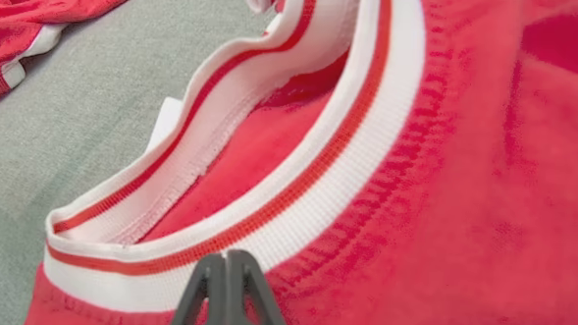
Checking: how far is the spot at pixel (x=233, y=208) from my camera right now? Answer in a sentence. In this image, the depth of the spot at pixel (x=233, y=208) is roughly 11.5 centimeters.
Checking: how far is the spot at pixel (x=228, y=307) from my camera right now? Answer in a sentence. In this image, the depth of the spot at pixel (x=228, y=307) is roughly 8.3 centimeters.
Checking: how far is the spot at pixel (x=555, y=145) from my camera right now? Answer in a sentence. In this image, the depth of the spot at pixel (x=555, y=145) is roughly 10.7 centimeters.
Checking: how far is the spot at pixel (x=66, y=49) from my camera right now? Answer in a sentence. In this image, the depth of the spot at pixel (x=66, y=49) is roughly 36.5 centimeters.
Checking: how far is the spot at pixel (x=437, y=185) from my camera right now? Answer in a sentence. In this image, the depth of the spot at pixel (x=437, y=185) is roughly 10.6 centimeters.
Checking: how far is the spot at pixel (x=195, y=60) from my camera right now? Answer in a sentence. In this image, the depth of the spot at pixel (x=195, y=60) is roughly 25.8 centimeters.
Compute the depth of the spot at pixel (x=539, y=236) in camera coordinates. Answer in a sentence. The spot at pixel (x=539, y=236) sits 9.7 centimeters from the camera.
